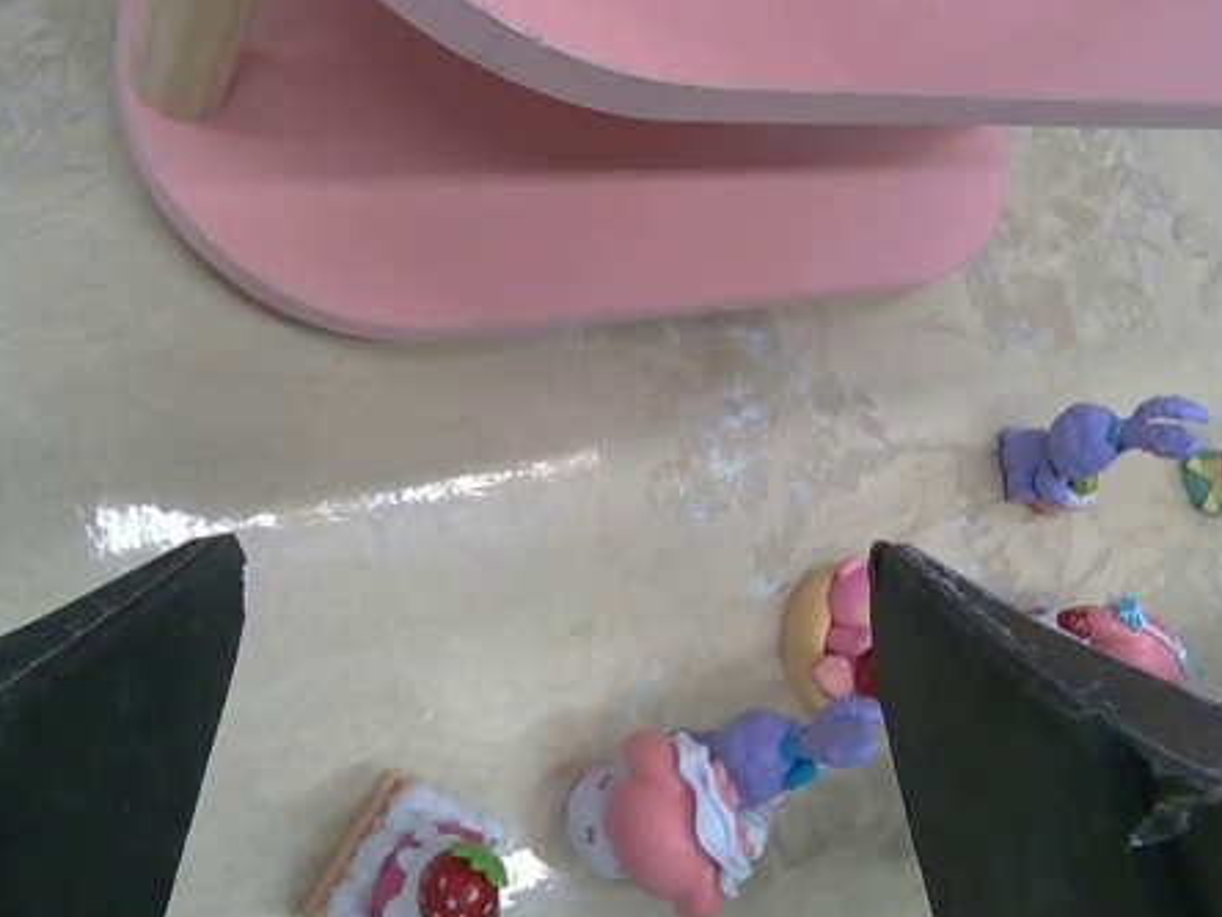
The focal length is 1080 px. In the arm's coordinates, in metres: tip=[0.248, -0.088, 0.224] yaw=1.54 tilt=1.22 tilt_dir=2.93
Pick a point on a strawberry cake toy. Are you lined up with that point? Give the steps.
Strawberry cake toy: at (411, 888)
Spot straight below the gripper: (267, 663)
Error right in the image ~ 0.033 m
Error up in the image ~ -0.059 m
Image right, in the arm's axes = (cos(yaw), sin(yaw)) = (cos(1.54), sin(1.54)) = (0.031, 1.000)
Image up, in the arm's axes = (-sin(yaw), cos(yaw)) = (-1.000, 0.031)
Move = error right * image right + error up * image up = 0.033 * (0.031, 1.000) + (-0.059) * (-1.000, 0.031) = (0.060, 0.031) m
New position = tip + move = (0.248, -0.088) + (0.060, 0.031) = (0.308, -0.057) m
Length of the move = sqrt(0.060**2 + 0.031**2) = 0.068 m
Lined up (within 0.02 m)? 0.068 >= 0.02, so no
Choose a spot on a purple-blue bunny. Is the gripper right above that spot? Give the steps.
Purple-blue bunny: at (1052, 466)
Spot straight below the gripper: (267, 663)
Error right in the image ~ 0.329 m
Error up in the image ~ 0.096 m
Image right, in the arm's axes = (cos(yaw), sin(yaw)) = (cos(1.54), sin(1.54)) = (0.031, 1.000)
Image up, in the arm's axes = (-sin(yaw), cos(yaw)) = (-1.000, 0.031)
Move = error right * image right + error up * image up = 0.329 * (0.031, 1.000) + 0.096 * (-1.000, 0.031) = (-0.086, 0.332) m
New position = tip + move = (0.248, -0.088) + (-0.086, 0.332) = (0.162, 0.244) m
Length of the move = sqrt((-0.086)**2 + 0.332**2) = 0.343 m
Lined up (within 0.02 m)? 0.343 >= 0.02, so no
